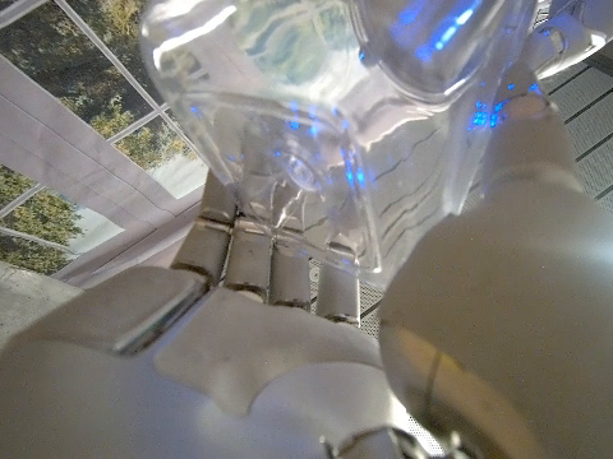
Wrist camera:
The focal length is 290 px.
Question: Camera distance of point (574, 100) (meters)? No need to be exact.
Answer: I'd estimate 1.43 m.

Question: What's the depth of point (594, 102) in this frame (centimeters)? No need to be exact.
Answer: About 140 cm.

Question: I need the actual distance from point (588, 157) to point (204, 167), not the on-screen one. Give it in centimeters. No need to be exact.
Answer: 171 cm or so.

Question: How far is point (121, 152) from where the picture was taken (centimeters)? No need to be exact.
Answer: Estimated at 64 cm.

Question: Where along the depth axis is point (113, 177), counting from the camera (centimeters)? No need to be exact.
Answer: Close to 67 cm.

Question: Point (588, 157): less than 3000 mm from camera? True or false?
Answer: True

